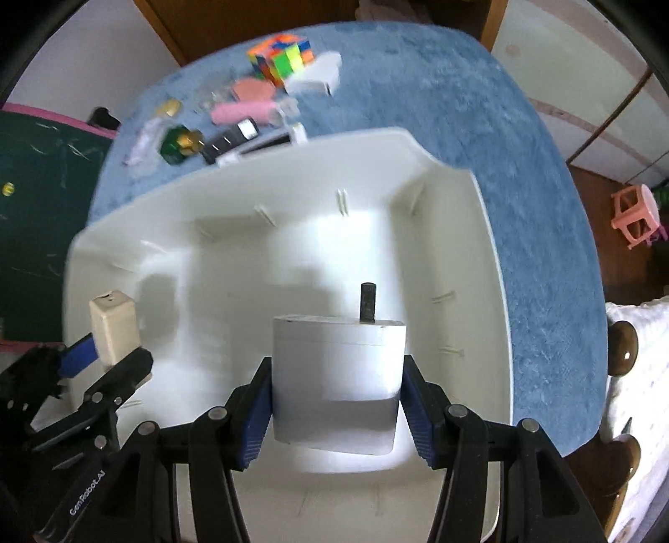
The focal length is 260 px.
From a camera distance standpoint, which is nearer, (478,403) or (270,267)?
(478,403)

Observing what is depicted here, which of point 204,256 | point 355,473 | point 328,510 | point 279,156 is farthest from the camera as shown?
point 204,256

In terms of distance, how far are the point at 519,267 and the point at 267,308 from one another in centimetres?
21.1

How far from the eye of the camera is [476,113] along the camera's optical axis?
0.200 metres

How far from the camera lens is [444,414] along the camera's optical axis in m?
0.073

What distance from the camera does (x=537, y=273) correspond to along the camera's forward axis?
6.90 inches

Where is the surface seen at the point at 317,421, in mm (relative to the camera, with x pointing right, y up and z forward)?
(-8, -50, 93)

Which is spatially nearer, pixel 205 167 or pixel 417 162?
pixel 417 162

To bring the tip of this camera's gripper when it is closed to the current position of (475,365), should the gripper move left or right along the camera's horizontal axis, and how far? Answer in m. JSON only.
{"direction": "right", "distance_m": 0.074}

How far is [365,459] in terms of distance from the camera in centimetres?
17.2

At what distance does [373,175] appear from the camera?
0.148 m

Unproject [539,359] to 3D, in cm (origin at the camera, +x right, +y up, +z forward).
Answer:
(17.1, -5.5, 16.6)

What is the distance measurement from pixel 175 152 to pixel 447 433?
32.0 cm

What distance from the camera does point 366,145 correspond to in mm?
119

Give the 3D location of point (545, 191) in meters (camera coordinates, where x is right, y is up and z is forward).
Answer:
(0.208, 0.105, 0.182)

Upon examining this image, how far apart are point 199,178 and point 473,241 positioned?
152mm

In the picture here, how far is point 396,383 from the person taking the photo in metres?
0.092

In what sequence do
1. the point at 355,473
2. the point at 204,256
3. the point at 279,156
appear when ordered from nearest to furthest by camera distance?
the point at 279,156 → the point at 355,473 → the point at 204,256

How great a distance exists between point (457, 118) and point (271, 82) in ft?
0.702

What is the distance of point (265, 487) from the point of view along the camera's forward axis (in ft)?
0.564

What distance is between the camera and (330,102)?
8.52 inches

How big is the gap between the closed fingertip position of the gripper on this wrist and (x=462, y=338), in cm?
7.5

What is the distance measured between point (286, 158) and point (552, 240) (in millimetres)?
235

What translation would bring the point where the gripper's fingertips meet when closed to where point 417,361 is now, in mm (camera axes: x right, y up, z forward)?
(56, -12, 49)

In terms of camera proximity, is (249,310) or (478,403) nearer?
(478,403)

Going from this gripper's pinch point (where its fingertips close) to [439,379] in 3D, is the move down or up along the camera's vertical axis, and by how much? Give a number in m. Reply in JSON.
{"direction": "down", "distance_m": 0.026}

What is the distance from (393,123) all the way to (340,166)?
12.7cm
